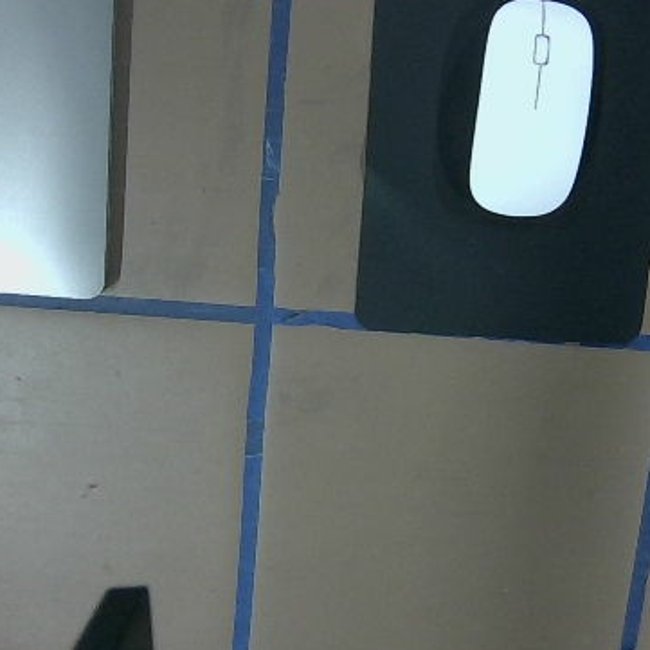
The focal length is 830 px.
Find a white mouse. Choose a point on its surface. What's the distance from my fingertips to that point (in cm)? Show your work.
Where the fingertips would meet: pixel (402, 606), depth ~ 16.0 cm
White mouse: pixel (541, 45), depth ~ 43.3 cm
Forward = object depth - fingertip depth = 43.3 - 16.0 = 27.3 cm
Right of the fingertips ~ 9.1 cm
Down from the fingertips ~ -18.9 cm
Total distance = sqrt(forward**2 + right**2 + down**2) = sqrt(27.3**2 + 9.1**2 + (-18.9)**2) = 34.4 cm
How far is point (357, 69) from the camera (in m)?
0.45
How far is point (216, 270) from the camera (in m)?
0.47
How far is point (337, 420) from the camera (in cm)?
48.7
